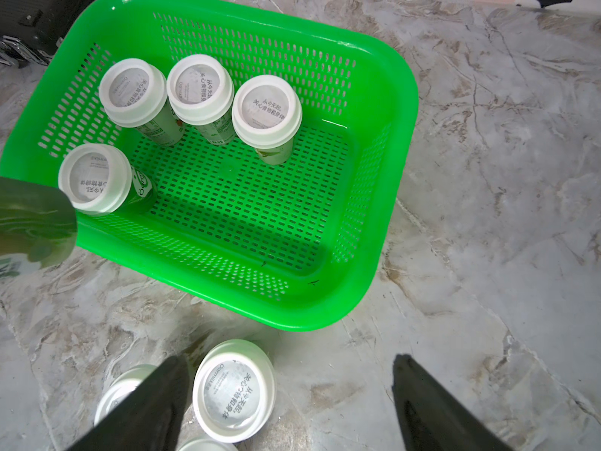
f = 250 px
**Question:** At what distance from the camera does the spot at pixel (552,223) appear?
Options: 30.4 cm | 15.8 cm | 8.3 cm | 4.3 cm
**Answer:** 30.4 cm

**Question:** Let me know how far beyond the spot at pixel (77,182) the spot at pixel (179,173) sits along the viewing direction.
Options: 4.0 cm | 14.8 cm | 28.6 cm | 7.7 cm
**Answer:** 7.7 cm

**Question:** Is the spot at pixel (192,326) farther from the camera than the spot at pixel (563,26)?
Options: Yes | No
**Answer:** No

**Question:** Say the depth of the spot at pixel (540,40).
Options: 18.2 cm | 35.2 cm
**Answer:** 35.2 cm

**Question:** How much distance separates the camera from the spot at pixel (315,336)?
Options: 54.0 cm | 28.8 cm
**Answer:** 28.8 cm

